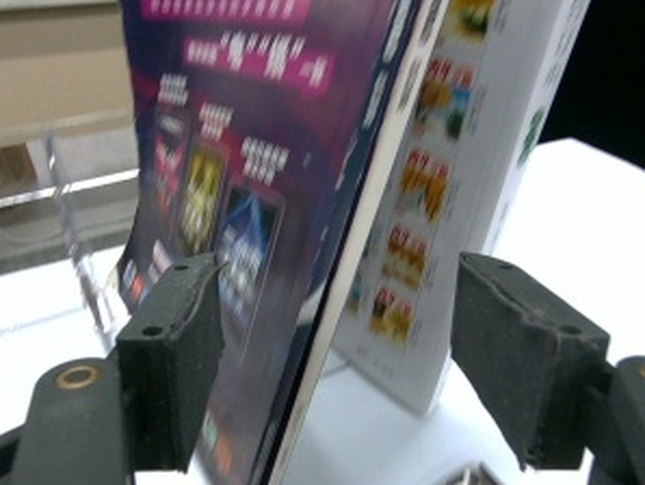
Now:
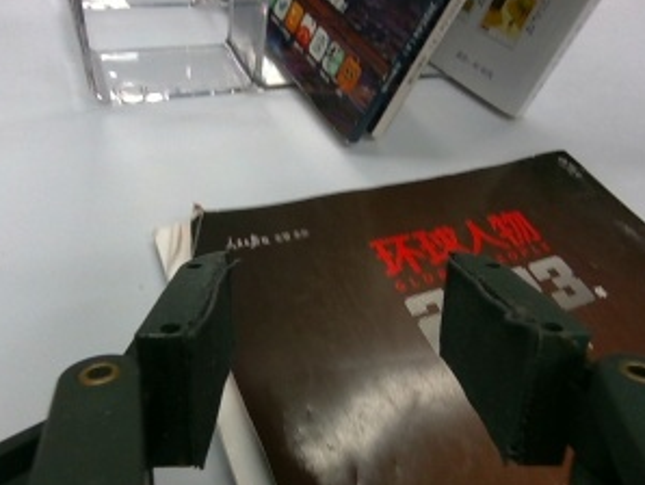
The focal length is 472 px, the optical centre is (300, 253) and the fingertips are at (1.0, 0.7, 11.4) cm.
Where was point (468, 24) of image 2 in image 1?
[359, 326]
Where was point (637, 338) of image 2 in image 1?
out of view
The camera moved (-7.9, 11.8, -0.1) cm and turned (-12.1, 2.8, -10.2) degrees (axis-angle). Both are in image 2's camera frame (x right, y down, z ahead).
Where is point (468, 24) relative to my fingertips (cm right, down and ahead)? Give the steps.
Match in image 1: (359, 326)
Lens distortion: small
Corrected for the turn = (359, 326) rotated by (12.1, -2.8, 10.2) degrees = (330, 233)
Shift in y = 233 - 24 = 209 px
Pixels from centre = 233 - 253 = -20 px
Depth = (focal length * move down - pixels from centre * move ahead) / shift = (472 * 11.8 - (-20) * (-0.1)) / 209 = (5569.6 - 2) / 209 = 5567.6 / 209 = 26.6 cm
Right of the camera ~ 9.6 cm
Down from the camera ~ -13.1 cm
Offset = (right, down, depth) - fingertips = (9.6, -13.1, 26.6) - (1.0, 0.7, 11.4) = (8.6, -13.8, 15.2) cm
Between the fingers? no
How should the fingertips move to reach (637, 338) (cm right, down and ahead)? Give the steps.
Match in image 1: out of view, so can't triangulate
Depth ~ 17.5 cm
Right of the camera ~ 12.7 cm
Down from the camera ~ 3.2 cm
Offset = (right, down, depth) - fingertips = (12.7, 3.2, 17.5) - (1.0, 0.7, 11.4) = (11.7, 2.5, 6.1) cm
Between the fingers? no
